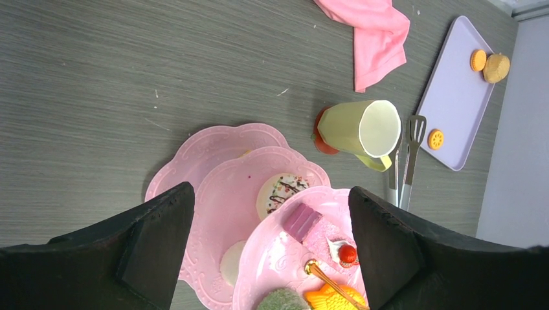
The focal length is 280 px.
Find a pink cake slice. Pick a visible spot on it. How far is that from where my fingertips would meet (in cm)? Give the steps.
Where the fingertips would meet: pixel (269, 190), depth: about 14.9 cm
Pink cake slice: pixel (311, 229), depth: about 20.6 cm
Forward = object depth - fingertip depth = 20.6 - 14.9 = 5.7 cm
Right of the fingertips: about 3.0 cm
Down from the fingertips: about 3.6 cm
Straight-line distance = sqrt(forward^2 + right^2 + down^2) = sqrt(5.7^2 + 3.0^2 + 3.6^2) = 7.4 cm
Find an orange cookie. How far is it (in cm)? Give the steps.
Position in the image: (479, 55)
Edge pixels: (478, 50), (478, 71)
Size in pixels = 71 - 50 = 21 px
True size: about 4.9 cm
Depth = focal length * true size / size in pixels = 280 * 4.9 / 21 = 65.3 cm
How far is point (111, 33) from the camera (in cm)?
33.2
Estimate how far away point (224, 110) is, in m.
0.41
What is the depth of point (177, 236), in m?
0.12
